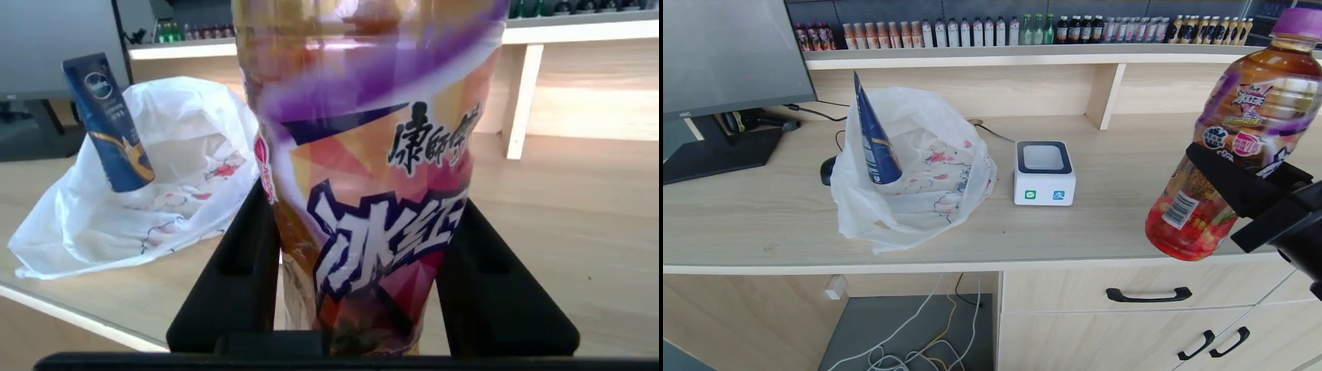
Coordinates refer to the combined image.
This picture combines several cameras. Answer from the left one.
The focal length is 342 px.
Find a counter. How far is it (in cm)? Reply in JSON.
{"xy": [576, 226], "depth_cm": 34.4}
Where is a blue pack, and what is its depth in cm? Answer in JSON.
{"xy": [108, 122], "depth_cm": 41.0}
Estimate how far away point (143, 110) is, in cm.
51.2
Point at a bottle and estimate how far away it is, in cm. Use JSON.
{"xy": [371, 176], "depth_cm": 7.0}
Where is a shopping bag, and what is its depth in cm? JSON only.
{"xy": [135, 206], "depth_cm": 45.9}
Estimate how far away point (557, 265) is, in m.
0.30
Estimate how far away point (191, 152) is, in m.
0.56
